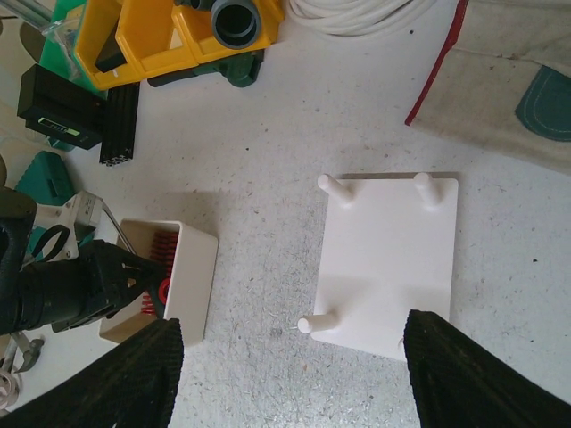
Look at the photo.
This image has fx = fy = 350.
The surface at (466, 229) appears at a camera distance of 30.0 centimeters.
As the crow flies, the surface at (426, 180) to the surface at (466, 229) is 8.0 centimeters.
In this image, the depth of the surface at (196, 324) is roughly 39.9 centimeters.
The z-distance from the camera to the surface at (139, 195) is 53.0 centimeters.
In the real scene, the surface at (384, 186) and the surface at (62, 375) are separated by 56.2 centimeters, point to point.
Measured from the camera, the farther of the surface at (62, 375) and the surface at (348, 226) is the surface at (62, 375).
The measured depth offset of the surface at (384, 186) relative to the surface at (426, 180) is 7.8 centimeters.
